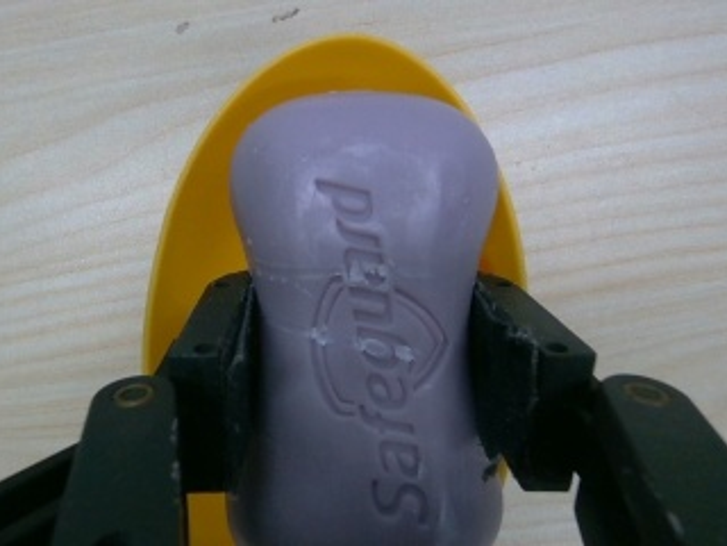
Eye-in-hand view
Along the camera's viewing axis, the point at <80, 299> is 15.1 cm out.
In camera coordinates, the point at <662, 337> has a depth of 16.4 cm.
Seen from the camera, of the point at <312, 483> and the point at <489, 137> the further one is the point at <489, 137>.
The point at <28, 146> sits 15.0 cm from the camera.
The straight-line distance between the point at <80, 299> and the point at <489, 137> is 14.1 cm.
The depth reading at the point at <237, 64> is 15.6 cm.
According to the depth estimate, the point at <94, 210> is 15.2 cm from the camera.
